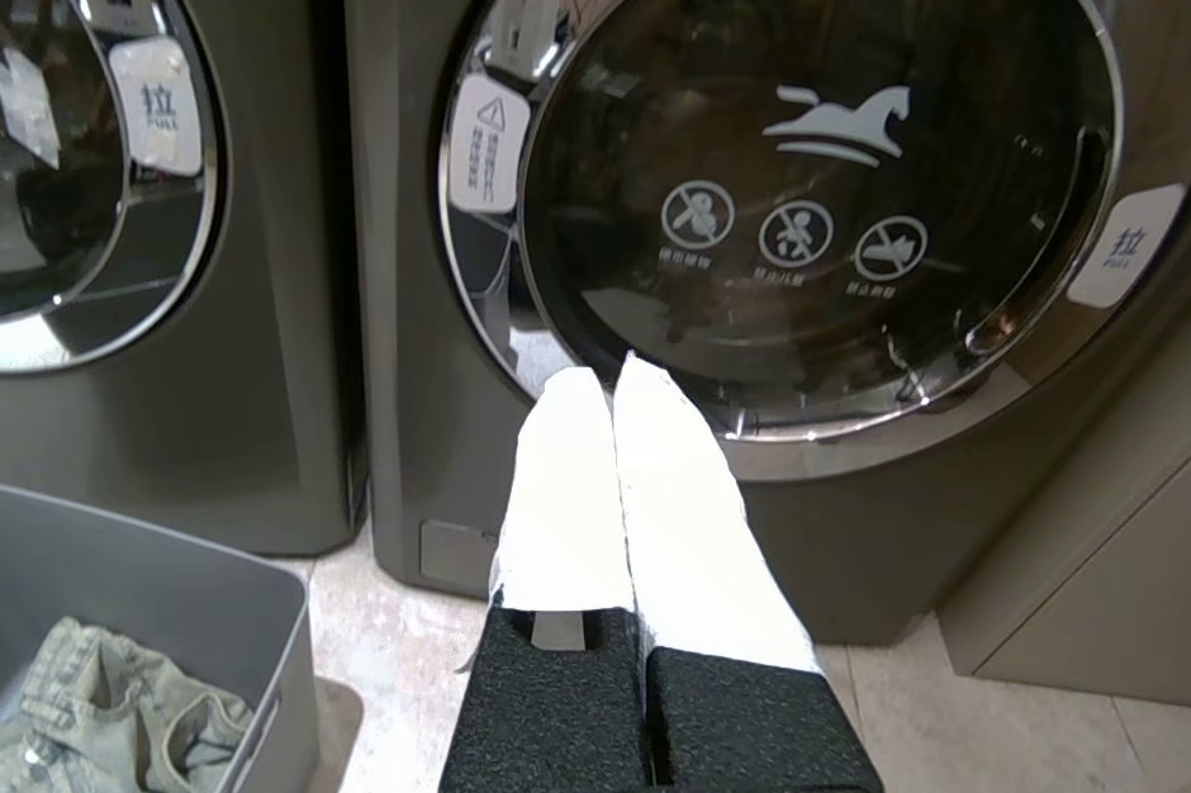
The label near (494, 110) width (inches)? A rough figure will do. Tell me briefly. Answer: The true width of the label near (494, 110) is 2 inches.
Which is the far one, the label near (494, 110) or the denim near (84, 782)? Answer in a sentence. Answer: Between the label near (494, 110) and the denim near (84, 782), the more distant from the lens is the denim.
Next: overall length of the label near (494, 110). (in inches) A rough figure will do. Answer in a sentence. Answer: The actual length of the label near (494, 110) is close to 4 inches.
